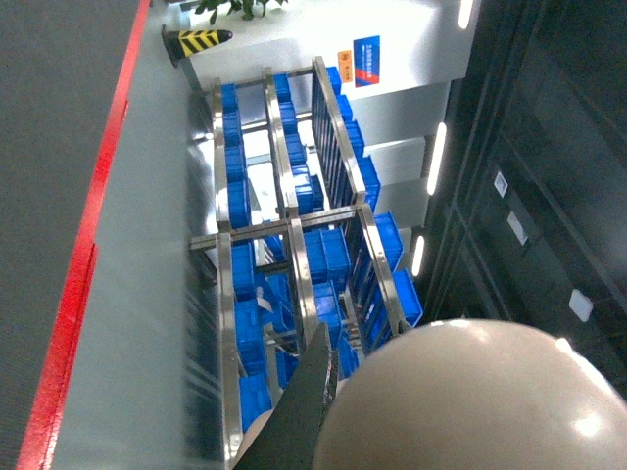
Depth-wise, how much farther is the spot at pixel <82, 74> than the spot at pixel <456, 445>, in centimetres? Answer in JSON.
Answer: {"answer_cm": 40.5}
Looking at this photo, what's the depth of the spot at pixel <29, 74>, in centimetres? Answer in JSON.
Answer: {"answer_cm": 37.1}
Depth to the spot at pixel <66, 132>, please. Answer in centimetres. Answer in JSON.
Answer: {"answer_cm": 40.8}
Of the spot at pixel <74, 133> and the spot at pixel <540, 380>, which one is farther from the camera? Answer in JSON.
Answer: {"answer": "spot at pixel <74, 133>"}
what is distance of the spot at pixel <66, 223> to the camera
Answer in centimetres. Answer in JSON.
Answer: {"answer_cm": 37.5}
